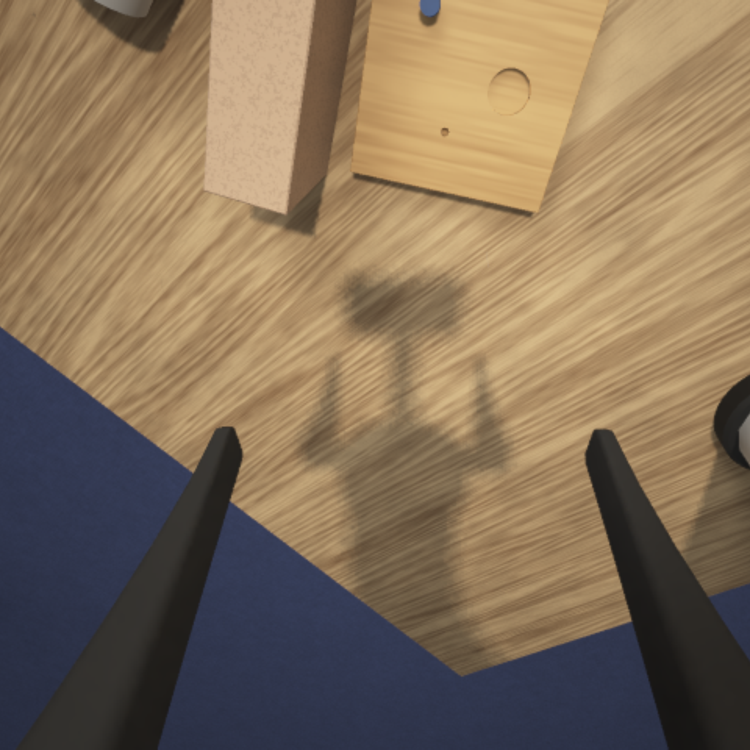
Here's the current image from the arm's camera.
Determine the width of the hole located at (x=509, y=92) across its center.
0.9 in.
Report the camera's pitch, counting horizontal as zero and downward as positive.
56 deg.
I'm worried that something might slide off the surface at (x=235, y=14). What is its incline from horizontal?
0 deg.
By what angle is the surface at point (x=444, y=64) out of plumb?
90 deg.
